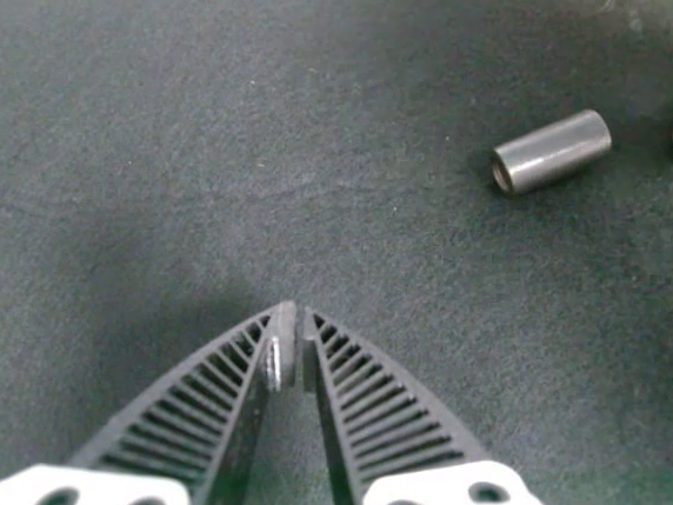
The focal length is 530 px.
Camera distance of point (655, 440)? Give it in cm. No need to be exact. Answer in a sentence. The camera is separated from point (655, 440) by 15 cm.
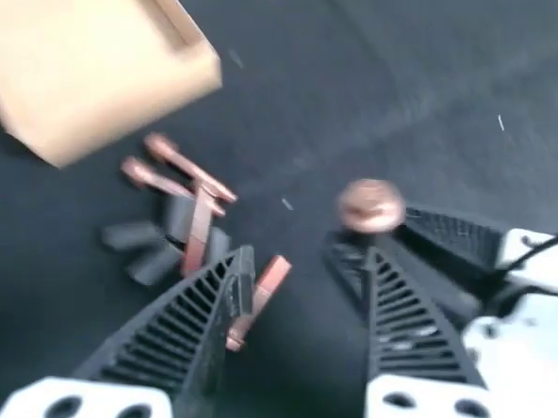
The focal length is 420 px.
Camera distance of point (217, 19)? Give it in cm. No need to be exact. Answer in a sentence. The camera is separated from point (217, 19) by 40 cm.
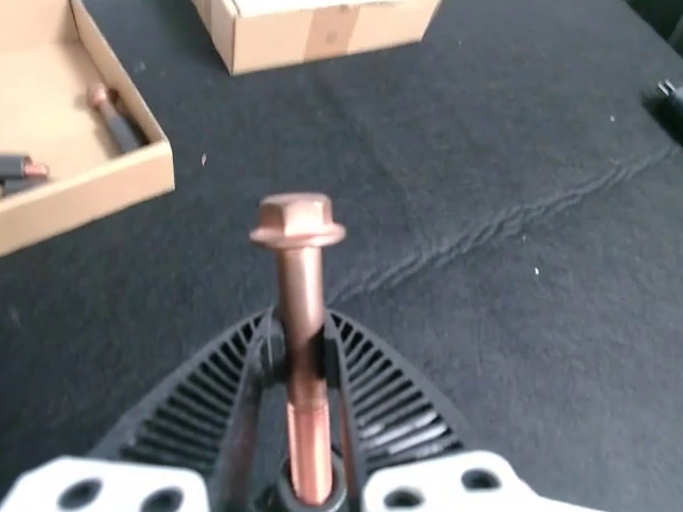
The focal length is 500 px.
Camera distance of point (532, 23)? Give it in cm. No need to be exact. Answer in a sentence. The camera is separated from point (532, 23) by 50 cm.
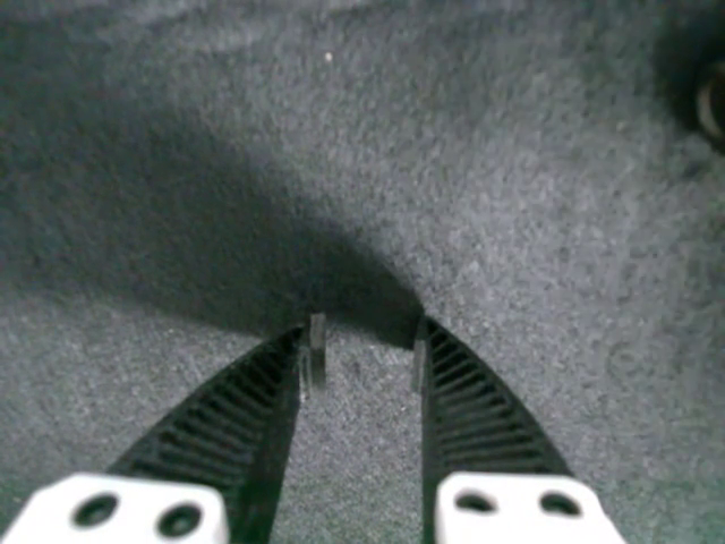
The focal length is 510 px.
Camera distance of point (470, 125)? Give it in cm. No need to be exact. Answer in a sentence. The camera is separated from point (470, 125) by 10 cm.
